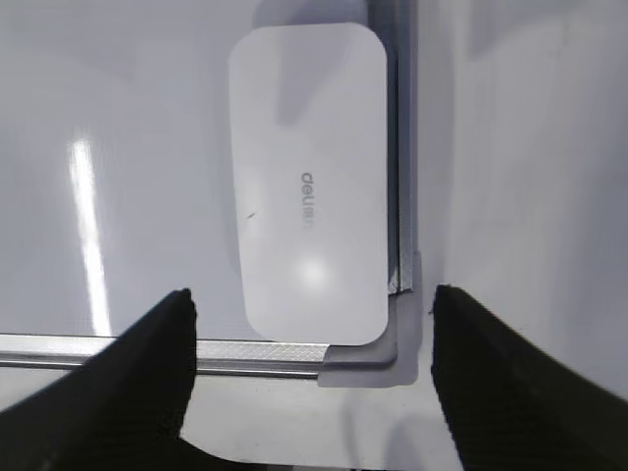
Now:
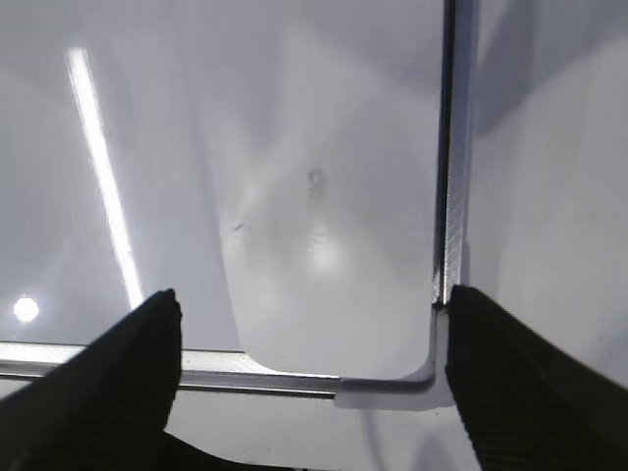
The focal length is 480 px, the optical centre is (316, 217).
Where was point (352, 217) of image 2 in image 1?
[332, 210]
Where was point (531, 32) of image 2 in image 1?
[453, 98]
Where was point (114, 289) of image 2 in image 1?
[142, 289]
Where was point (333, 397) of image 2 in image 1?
[316, 378]
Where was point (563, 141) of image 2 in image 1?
[481, 172]
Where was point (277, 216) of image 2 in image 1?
[279, 210]
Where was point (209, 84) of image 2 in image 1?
[238, 119]
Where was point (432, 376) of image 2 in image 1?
[395, 356]
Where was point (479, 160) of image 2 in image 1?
[424, 186]
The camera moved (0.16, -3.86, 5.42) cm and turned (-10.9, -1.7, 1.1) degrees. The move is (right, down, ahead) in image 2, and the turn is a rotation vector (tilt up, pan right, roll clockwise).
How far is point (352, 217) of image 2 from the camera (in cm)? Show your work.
In image 1: (332, 210)
Lens distortion: small
Without the rotation = (332, 210) rotated by (10.9, 1.7, -1.1) degrees = (346, 117)
Parallax in y = 117 − 217 = -100 px
Pixels from centre = 117 − 217 = -100 px
Depth = (focal length × move down − pixels from centre × move ahead) ÷ parallax = (480 × (-3.86) − (-100) × 5.42) ÷ (-100) = (-1852.8 − (-542)) ÷ (-100) = -1310.8 ÷ (-100) = 13.1 cm
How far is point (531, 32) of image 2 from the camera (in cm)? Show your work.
In image 1: (453, 98)
Lens distortion: small
Without the rotation = (453, 98) rotated by (10.9, 1.7, -1.1) degrees = (475, -10)
Parallax in x = 475 − 531 = -56 px
Pixels from centre = 475 − 316 = 159 px
Depth = (focal length × move right − pixels from centre × move ahead) ÷ parallax = (480 × 0.16 − 159 × 5.42) ÷ (-56) = (76.8 − 861.78) ÷ (-56) = -784.98 ÷ (-56) = 14.0 cm
